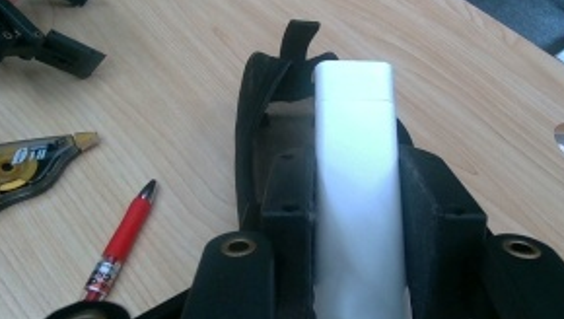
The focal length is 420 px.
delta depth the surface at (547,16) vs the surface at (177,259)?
Approximately 1291mm.
